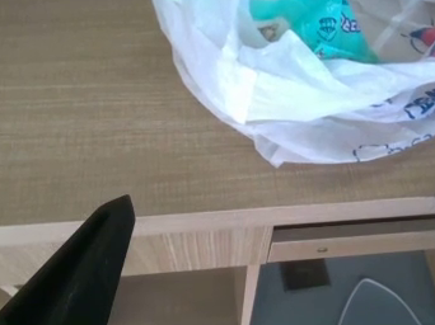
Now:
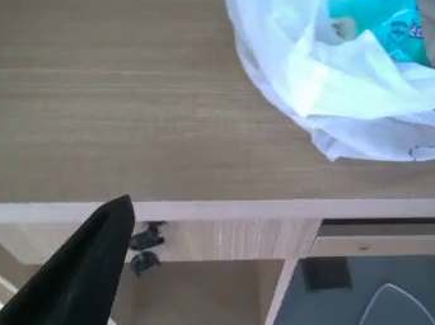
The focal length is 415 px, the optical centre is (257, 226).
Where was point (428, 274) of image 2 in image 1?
[405, 267]
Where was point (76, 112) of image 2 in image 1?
[9, 131]
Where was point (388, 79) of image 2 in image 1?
[319, 78]
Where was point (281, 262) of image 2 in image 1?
[244, 268]
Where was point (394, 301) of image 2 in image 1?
[373, 296]
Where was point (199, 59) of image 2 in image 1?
[137, 68]
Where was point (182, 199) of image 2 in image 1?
hidden
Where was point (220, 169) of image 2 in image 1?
[160, 182]
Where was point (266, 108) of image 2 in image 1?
[207, 116]
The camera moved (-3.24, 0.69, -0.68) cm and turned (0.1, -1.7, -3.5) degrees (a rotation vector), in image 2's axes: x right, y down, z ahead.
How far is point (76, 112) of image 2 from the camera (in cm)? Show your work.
In image 1: (9, 131)
Lens distortion: too large to triangulate
Estimated depth ≈ 32.1 cm
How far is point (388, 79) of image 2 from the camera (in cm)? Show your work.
In image 1: (319, 78)
Lens distortion: small
With the camera's turn undone = (319, 78) rotated by (-0.1, 1.7, 3.5) degrees = (341, 83)
Disparity in x = 341 - 388 = -47 px
Pixels from centre = 341 - 257 = 84 px
Depth = (focal length · move right - pixels from centre · move ahead) / disparity = (415 · (-3.24) - 84 · (-0.68)) / (-47) = (-1344.6 - (-57.12)) / (-47) = -1287.48 / (-47) = 27.4 cm
